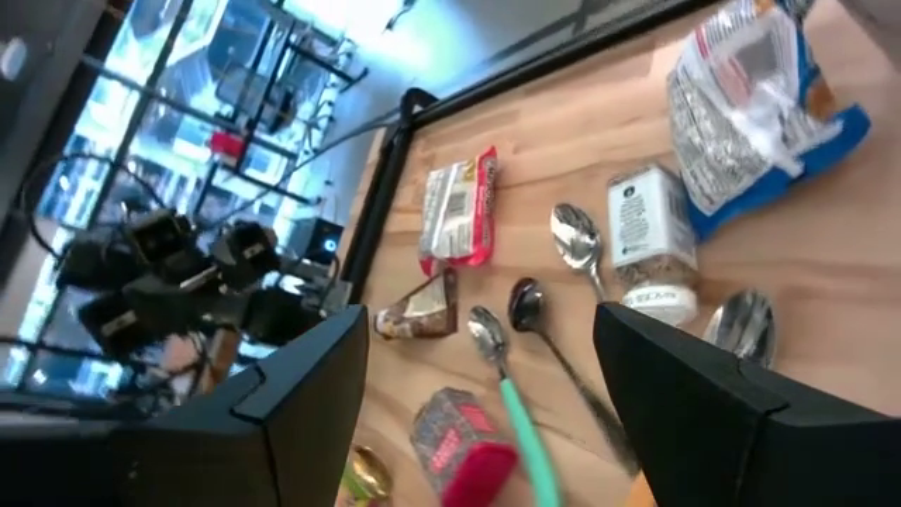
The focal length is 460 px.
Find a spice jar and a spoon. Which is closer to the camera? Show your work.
Spice jar: at (652, 234), depth ≈ 29.3 cm
Spoon: at (527, 296), depth ≈ 41.0 cm
Depths: 29.3 < 41.0
Closer to the camera: spice jar
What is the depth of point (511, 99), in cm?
56.7
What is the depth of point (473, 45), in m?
2.820
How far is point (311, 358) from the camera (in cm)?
7.7
